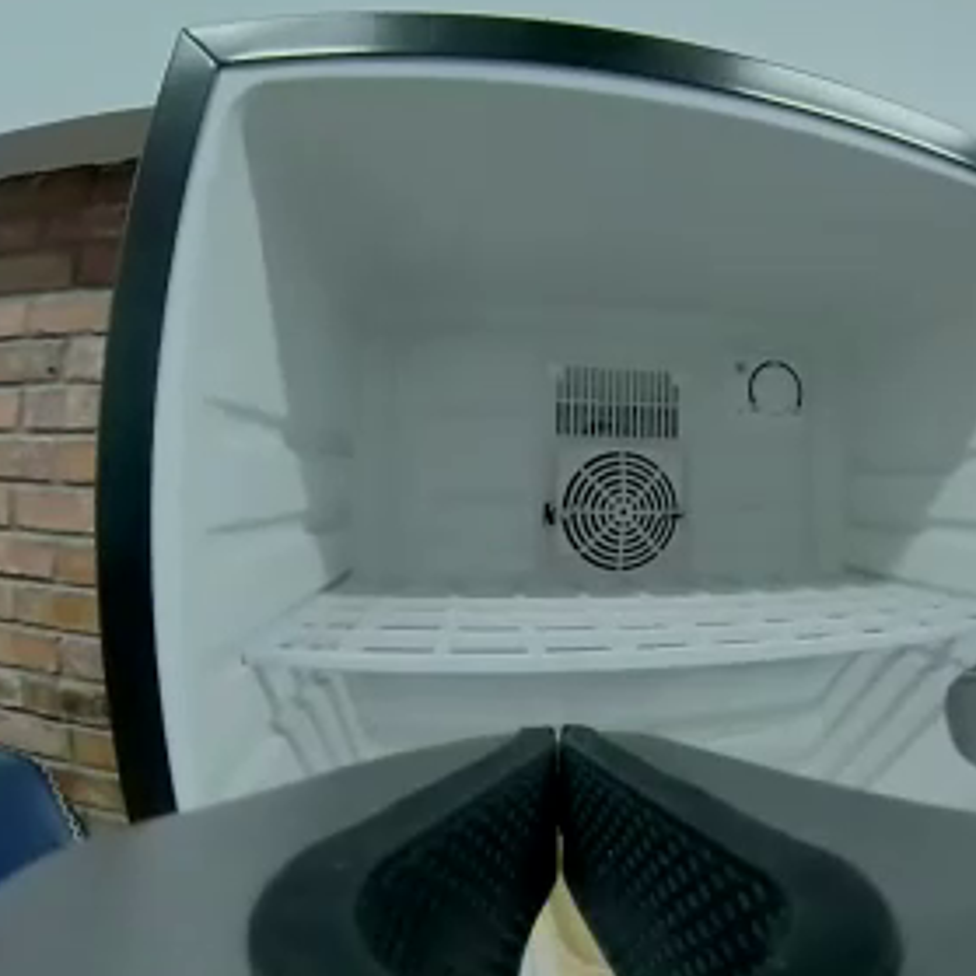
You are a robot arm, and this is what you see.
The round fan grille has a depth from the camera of 0.36m.
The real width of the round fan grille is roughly 0.08m.
